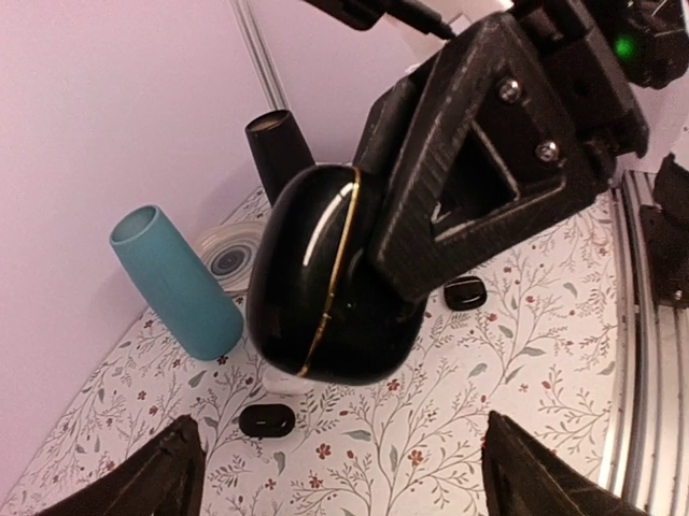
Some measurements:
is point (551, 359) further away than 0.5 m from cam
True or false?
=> False
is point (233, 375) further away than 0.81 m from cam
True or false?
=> False
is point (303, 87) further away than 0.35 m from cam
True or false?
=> True
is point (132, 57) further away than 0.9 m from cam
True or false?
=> False
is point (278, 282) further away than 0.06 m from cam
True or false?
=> True
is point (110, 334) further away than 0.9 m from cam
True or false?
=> False
